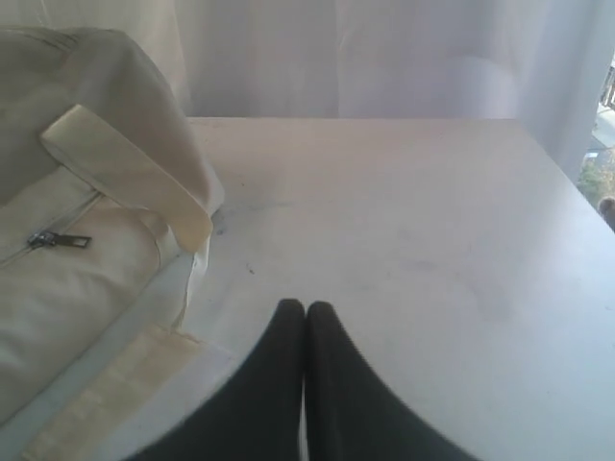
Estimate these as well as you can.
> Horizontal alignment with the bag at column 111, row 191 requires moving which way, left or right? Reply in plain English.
To line up with the bag at column 111, row 191, the gripper must shift left.
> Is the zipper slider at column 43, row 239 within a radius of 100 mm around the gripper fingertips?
no
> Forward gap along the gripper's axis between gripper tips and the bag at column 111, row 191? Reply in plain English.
The along-axis distance from the fingertips to the bag at column 111, row 191 works out to 0.258 m.
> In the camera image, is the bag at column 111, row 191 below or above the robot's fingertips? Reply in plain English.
The bag at column 111, row 191 appears above the robot's fingertips in the camera image.
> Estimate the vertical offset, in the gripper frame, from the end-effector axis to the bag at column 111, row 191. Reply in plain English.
In the gripper's frame, the vertical correction needed to align with the bag at column 111, row 191 is 0.046 m down.
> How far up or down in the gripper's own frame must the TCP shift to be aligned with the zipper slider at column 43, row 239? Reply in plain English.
The up/down offset of the zipper slider at column 43, row 239 from the tool axis, in the gripper's frame, is 0.065 m down.
